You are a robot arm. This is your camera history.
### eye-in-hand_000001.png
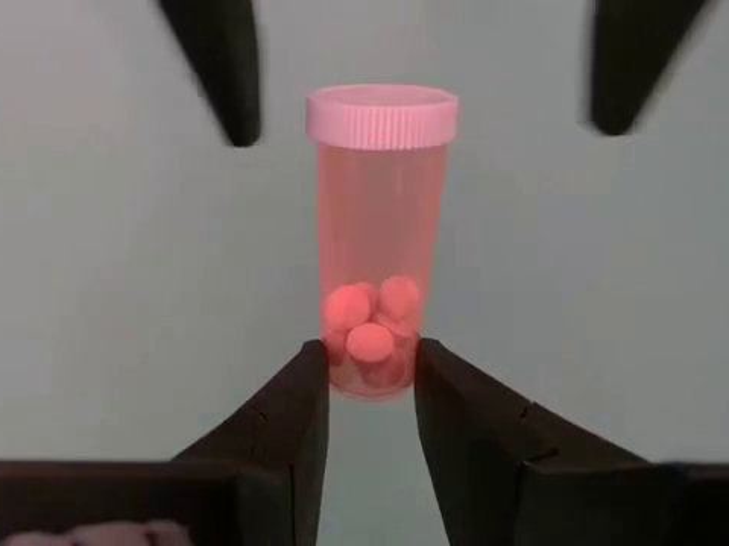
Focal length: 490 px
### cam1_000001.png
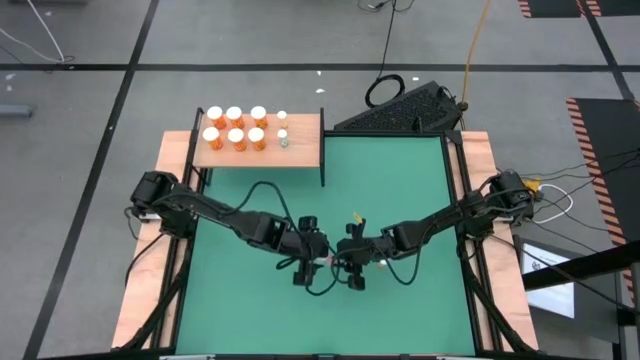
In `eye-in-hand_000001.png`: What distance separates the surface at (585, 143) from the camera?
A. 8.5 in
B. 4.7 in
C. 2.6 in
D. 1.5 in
A

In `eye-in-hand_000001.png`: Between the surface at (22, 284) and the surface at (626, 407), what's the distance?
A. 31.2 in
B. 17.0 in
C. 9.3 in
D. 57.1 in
C

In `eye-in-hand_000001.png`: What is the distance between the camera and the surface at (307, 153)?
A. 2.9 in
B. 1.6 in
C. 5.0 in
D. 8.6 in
D

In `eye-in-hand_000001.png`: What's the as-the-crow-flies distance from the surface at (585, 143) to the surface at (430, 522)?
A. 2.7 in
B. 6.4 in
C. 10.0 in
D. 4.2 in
B

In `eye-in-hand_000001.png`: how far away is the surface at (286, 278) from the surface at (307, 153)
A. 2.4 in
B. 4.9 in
A

